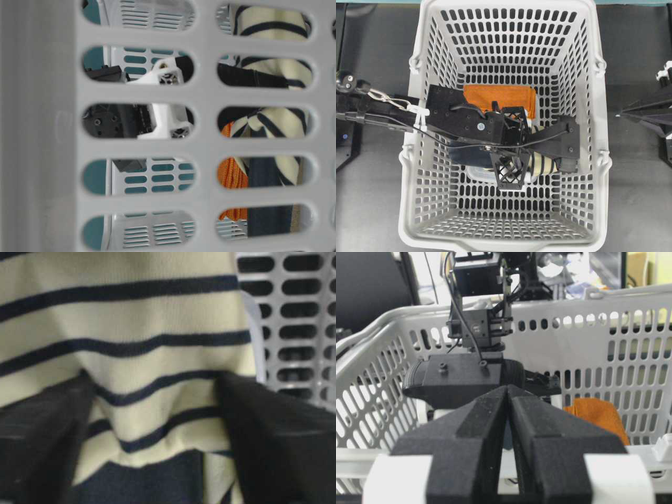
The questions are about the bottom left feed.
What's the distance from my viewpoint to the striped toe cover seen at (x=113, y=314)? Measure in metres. 0.138 m
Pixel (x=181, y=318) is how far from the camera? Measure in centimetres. 13.8 cm
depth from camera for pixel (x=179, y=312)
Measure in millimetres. 136 mm
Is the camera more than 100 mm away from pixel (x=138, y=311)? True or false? True
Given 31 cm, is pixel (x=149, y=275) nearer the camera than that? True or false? True
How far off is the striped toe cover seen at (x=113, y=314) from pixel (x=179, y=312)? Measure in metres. 0.022 m
